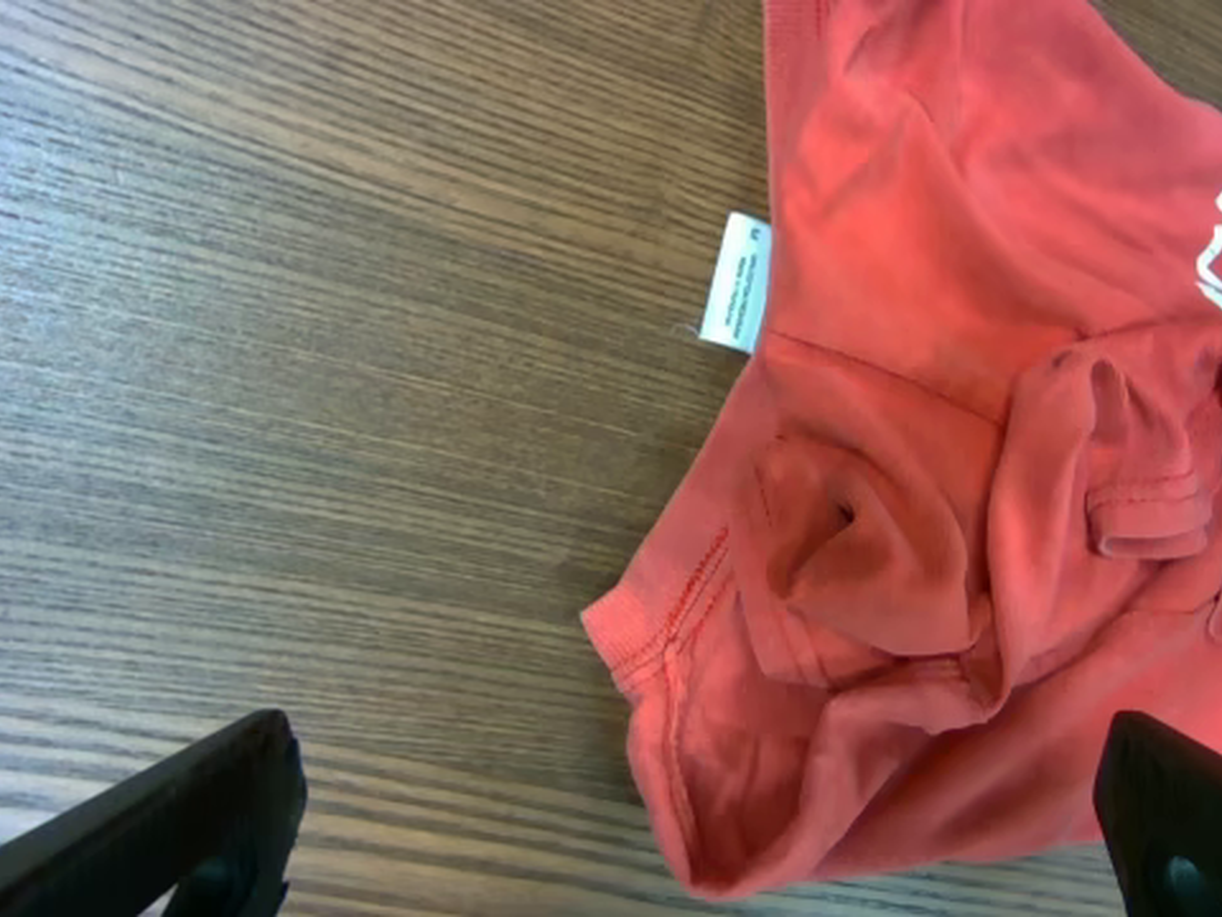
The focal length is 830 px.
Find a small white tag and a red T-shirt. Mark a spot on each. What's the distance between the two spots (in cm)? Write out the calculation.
Small white tag: pixel (737, 304), depth ≈ 20.8 cm
Red T-shirt: pixel (1052, 510), depth ≈ 20.5 cm
Gap across the image ≈ 9.4 cm
Depth gap = 20.8 − 20.5 = 0.3 cm
Straight-line distance = √(gap across the image² + depth gap²) = √(9.4² + 0.3²) = 9.4 cm
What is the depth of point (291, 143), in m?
0.177
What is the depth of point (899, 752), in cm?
20.9
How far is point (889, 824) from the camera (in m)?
0.212
